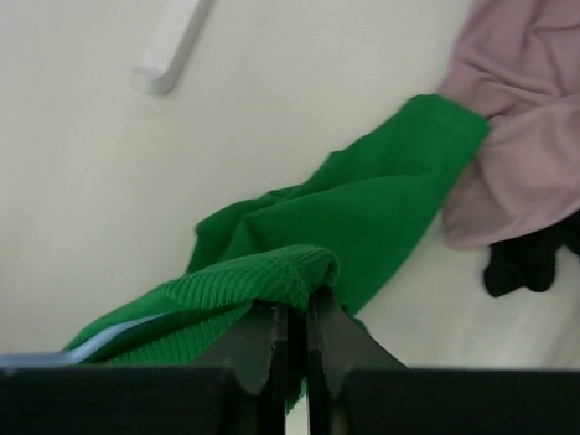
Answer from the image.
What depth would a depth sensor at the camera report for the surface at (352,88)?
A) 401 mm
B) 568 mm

A)

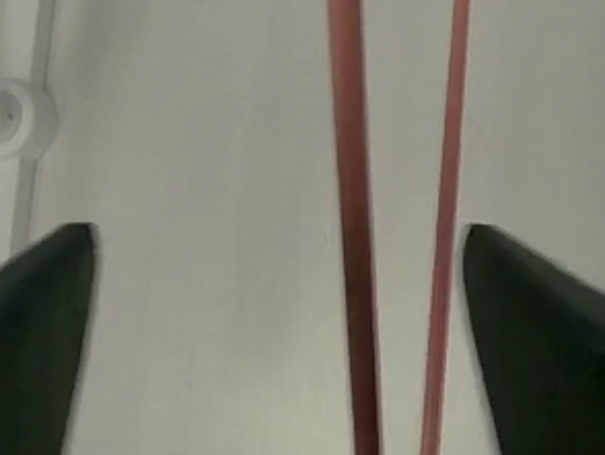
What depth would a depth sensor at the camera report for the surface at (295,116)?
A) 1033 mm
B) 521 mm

B)

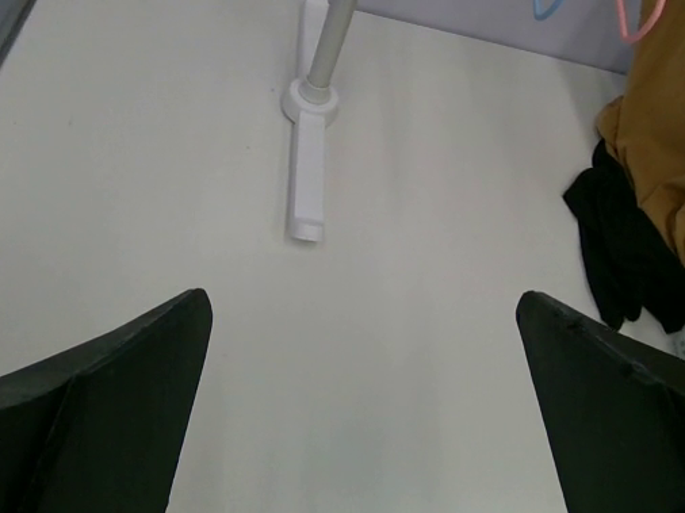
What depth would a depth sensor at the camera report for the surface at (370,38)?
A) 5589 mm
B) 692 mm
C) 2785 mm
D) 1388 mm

B)

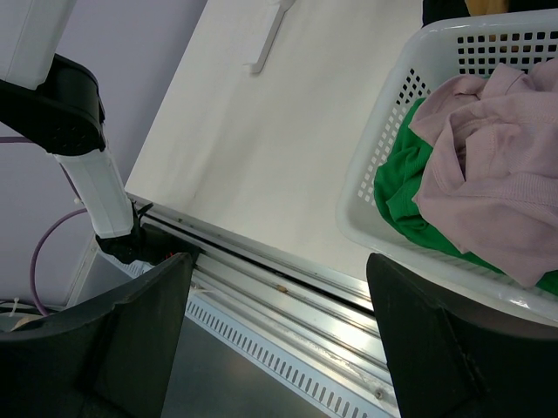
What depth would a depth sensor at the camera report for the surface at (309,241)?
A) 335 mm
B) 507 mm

B)

